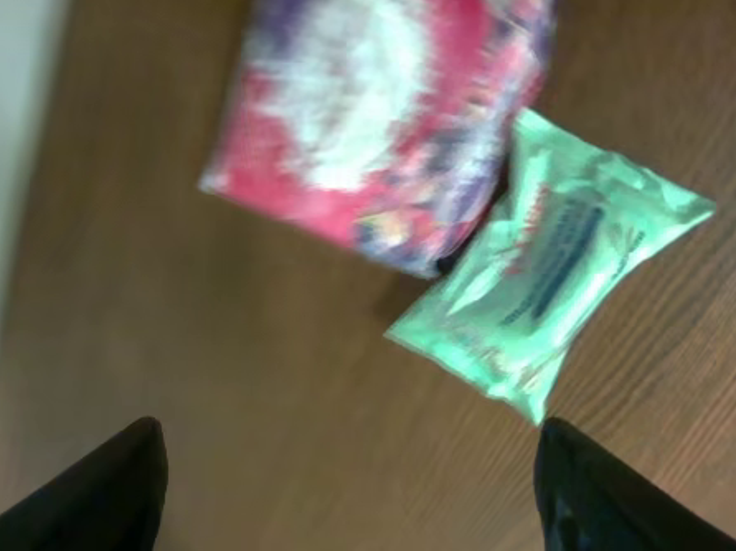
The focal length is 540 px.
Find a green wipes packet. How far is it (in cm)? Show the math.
Location: (589, 213)
Opposite edges: (480, 388), (620, 155)
Apparent size = √((620 - 480)² + (388 - 155)²) = 272 px
Actual size ≈ 12.0 cm
Distance = focal length · actual size / apparent size = 540 · 12.0 / 272 = 23.8 cm
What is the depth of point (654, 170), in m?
0.23
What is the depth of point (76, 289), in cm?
39.8
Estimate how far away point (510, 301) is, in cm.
22.9
